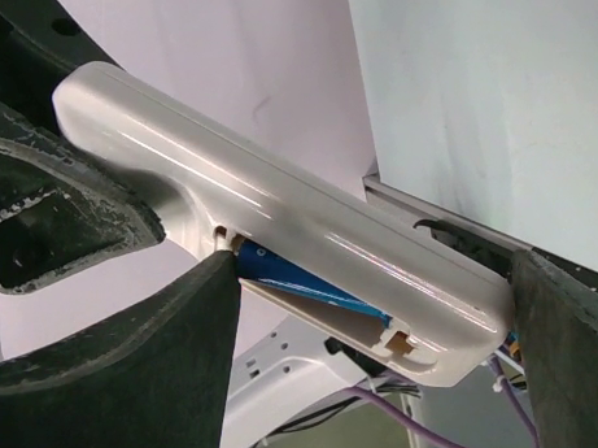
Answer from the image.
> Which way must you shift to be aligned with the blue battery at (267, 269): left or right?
Left
